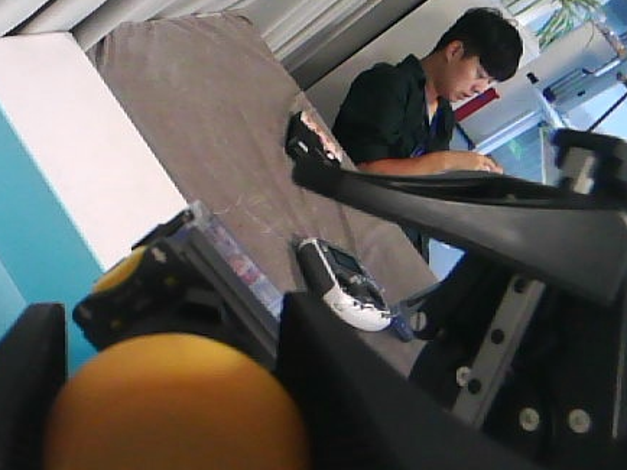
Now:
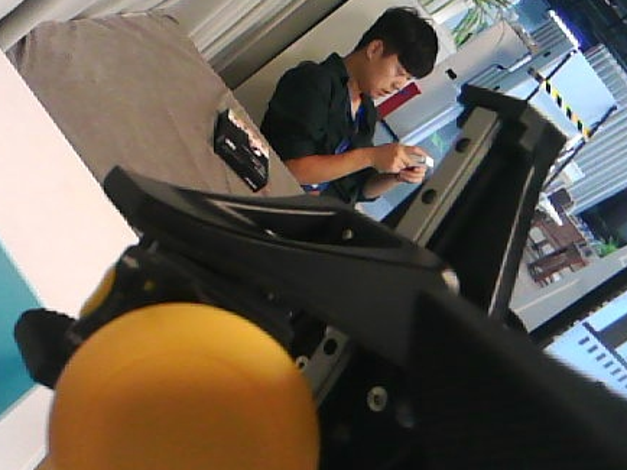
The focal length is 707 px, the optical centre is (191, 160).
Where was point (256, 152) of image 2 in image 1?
[329, 155]
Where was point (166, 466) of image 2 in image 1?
moved
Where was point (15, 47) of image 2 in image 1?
[95, 47]
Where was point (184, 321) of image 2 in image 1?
moved
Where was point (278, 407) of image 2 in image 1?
moved
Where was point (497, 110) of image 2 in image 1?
moved
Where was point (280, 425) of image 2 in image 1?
moved
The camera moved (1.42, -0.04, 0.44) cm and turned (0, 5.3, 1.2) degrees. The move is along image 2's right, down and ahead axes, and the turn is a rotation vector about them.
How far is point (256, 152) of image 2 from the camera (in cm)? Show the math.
Same point in image 1: (329, 155)
Lens distortion: small
Corrected for the turn = (329, 155) rotated by (0, -5.3, -1.2) degrees = (262, 153)
Shift in x = 262 - 256 = 6 px, too small to triangulate
Estimated depth: about 162.9 cm
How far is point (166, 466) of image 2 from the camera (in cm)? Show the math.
Same point in image 1: it moved, so can't triangulate
Estimated depth: about 8.7 cm
